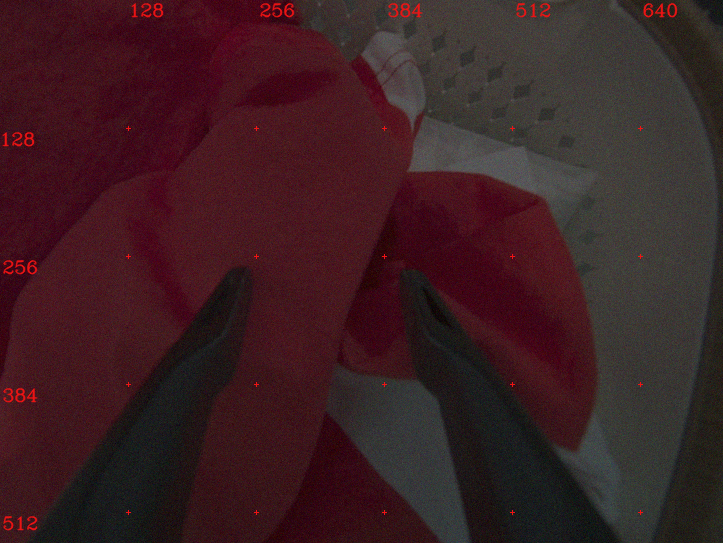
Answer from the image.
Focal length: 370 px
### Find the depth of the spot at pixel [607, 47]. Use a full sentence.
The spot at pixel [607, 47] lies at roughly 12.3 cm from the camera.

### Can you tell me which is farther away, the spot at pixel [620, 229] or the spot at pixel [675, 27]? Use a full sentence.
Ranking the spot at pixel [620, 229] and the spot at pixel [675, 27] by depth, the farther comes out as the spot at pixel [620, 229].

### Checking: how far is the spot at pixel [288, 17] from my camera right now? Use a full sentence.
Relative to the camera, the spot at pixel [288, 17] sits at a depth of 14.6 cm.

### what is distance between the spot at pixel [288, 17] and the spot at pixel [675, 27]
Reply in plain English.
Straight-line distance, the spot at pixel [288, 17] to the spot at pixel [675, 27]: 13.1 cm.

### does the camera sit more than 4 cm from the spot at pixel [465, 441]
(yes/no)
yes

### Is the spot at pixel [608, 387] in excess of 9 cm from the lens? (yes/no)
yes

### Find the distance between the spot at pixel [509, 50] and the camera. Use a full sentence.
The spot at pixel [509, 50] has a depth from the camera of 13.8 cm.

